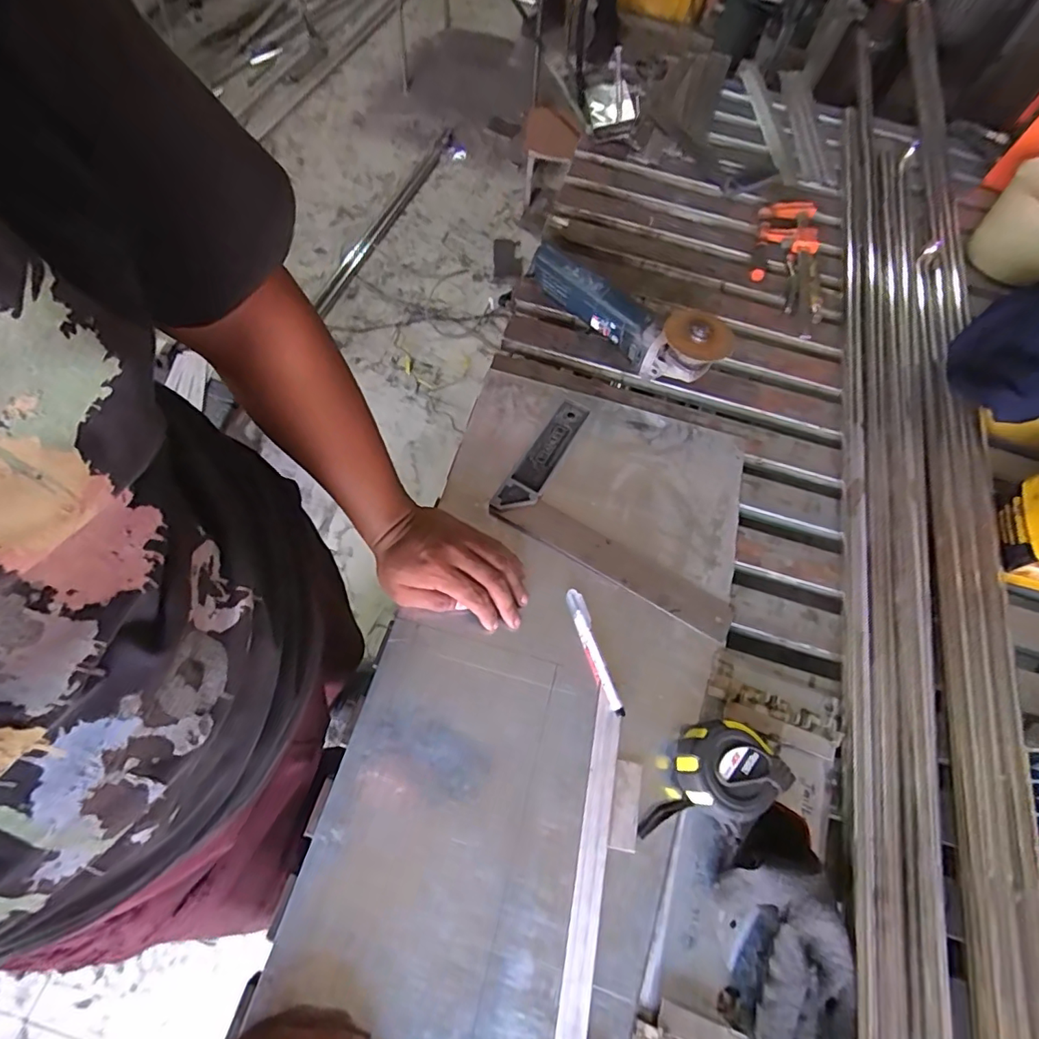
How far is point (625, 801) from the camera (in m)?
0.481
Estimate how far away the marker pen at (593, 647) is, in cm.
54.4
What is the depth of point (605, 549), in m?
0.601
